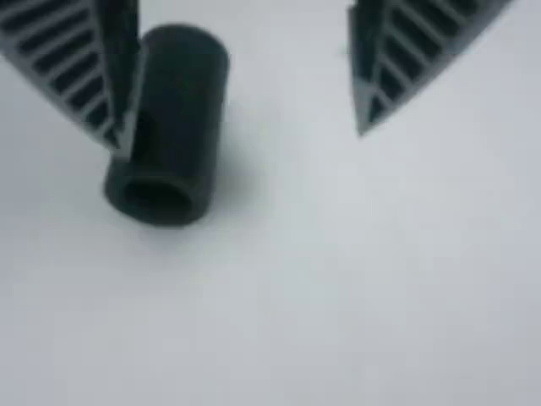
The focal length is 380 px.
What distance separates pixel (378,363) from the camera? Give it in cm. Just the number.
19.9
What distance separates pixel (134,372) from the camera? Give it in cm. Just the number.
21.1
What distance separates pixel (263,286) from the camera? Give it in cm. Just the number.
18.0
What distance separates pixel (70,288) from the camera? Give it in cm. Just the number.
18.2
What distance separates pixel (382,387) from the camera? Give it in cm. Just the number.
20.8
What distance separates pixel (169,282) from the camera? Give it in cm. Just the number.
17.9
